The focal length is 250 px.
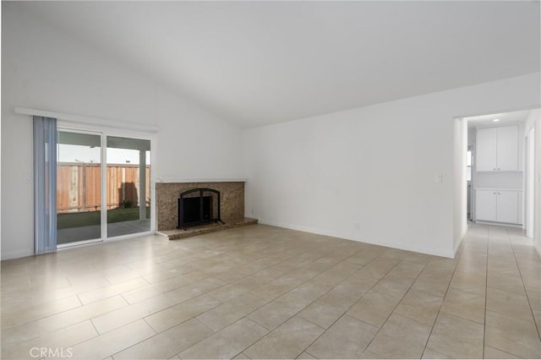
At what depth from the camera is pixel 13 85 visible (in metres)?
3.78

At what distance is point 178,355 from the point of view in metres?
1.76

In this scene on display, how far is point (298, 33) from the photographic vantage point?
317 centimetres

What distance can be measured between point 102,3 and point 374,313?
16.5ft

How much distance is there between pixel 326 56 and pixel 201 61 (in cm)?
211

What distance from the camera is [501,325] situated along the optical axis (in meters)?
2.11

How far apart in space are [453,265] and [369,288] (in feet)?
5.29

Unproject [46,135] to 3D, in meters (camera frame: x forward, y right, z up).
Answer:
(4.01, -3.59, 0.71)

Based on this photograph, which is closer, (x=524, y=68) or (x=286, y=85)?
(x=524, y=68)

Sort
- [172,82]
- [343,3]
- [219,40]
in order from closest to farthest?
1. [343,3]
2. [219,40]
3. [172,82]

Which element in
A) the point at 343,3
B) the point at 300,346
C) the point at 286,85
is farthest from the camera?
the point at 286,85

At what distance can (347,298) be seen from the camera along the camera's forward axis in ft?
8.40

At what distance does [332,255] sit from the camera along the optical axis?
3934 millimetres

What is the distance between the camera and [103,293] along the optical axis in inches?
106

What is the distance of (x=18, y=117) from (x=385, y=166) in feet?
19.6

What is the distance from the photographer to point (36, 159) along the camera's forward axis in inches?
155

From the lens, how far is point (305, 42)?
3.31 m

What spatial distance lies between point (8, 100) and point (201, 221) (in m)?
3.80

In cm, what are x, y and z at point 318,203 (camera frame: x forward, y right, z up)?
(541, 103, -50)

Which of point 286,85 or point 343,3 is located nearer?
point 343,3

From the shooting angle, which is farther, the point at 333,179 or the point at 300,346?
the point at 333,179

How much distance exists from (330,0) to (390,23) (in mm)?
713

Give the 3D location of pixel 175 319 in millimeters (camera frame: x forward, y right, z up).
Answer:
(2199, -834, -1226)
